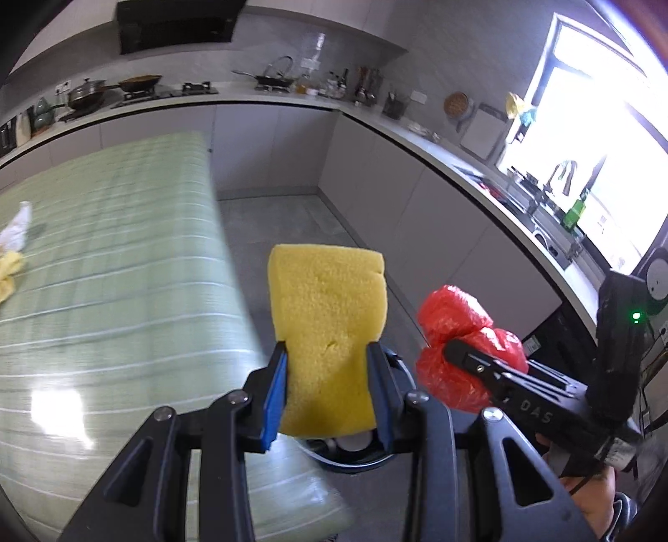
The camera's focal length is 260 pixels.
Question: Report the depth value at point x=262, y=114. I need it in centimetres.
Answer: 134.8 centimetres

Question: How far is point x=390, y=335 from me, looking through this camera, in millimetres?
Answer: 1290 millimetres

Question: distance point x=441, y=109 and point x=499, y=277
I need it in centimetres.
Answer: 130.3 centimetres

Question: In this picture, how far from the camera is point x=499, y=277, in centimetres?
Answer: 85.0 centimetres

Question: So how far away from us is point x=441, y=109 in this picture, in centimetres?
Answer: 134.6 centimetres

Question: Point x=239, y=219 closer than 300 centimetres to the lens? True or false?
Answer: true

